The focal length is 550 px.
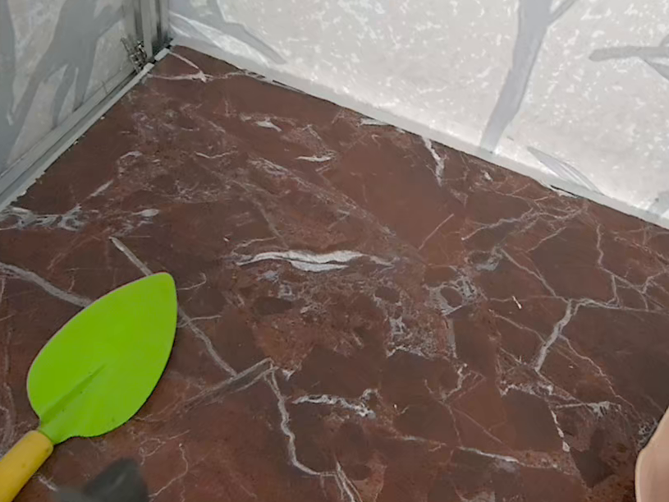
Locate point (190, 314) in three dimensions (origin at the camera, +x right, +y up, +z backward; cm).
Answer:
(-9.7, -3.9, -41.8)

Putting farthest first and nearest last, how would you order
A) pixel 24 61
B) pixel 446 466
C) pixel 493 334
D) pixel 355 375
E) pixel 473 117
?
pixel 473 117, pixel 24 61, pixel 493 334, pixel 355 375, pixel 446 466

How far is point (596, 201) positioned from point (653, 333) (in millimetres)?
158

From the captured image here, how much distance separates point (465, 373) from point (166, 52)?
0.43 metres

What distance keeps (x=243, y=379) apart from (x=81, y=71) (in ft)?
1.16

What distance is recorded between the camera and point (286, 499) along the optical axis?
0.36 m

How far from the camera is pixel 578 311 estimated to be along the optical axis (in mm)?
466

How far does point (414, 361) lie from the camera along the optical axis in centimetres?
42.0

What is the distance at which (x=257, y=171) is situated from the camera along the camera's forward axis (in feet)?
1.66

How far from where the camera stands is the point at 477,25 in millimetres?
506

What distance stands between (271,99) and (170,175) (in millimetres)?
135

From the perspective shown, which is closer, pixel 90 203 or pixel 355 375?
pixel 355 375

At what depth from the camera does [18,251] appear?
42.8cm

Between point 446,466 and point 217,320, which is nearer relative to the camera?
point 446,466

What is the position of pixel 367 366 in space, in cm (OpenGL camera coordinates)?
(2.7, -7.5, -41.4)

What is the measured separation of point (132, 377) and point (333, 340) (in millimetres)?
131

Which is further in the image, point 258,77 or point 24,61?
point 258,77

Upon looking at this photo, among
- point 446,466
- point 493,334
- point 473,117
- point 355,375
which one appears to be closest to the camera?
point 446,466

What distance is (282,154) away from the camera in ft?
1.71

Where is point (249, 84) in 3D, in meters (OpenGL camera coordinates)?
(-0.084, 0.162, -0.571)

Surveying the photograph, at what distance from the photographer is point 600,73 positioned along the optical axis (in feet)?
1.63

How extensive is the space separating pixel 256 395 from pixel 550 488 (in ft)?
0.68

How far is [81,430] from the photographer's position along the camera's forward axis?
14.29 inches
